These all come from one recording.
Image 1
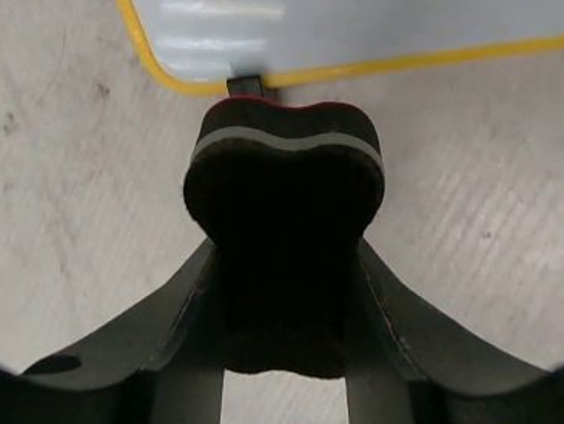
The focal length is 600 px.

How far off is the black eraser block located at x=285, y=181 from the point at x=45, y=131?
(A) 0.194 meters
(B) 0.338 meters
(A)
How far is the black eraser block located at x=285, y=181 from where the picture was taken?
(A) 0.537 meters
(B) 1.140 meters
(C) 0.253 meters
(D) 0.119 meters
(D)
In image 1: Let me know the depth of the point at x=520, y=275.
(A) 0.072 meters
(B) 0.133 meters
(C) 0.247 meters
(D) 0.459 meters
(C)
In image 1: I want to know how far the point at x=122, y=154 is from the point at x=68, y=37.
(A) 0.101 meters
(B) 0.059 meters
(B)
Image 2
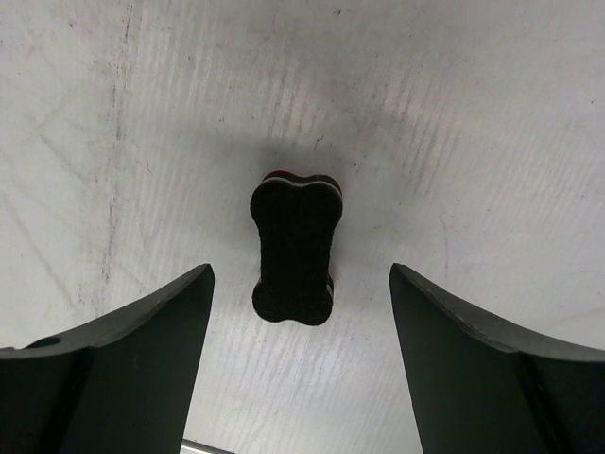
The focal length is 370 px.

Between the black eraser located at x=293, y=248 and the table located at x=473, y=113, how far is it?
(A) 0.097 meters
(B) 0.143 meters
(A)
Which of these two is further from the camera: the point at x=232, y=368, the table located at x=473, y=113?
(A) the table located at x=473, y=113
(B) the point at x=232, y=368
(B)
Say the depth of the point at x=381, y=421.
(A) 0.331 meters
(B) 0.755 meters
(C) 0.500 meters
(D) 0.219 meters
(D)
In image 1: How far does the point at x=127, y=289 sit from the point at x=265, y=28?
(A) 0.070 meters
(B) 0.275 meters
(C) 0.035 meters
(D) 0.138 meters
(D)
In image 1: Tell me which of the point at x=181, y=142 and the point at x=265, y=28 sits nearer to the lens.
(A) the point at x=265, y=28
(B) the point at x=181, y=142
(A)
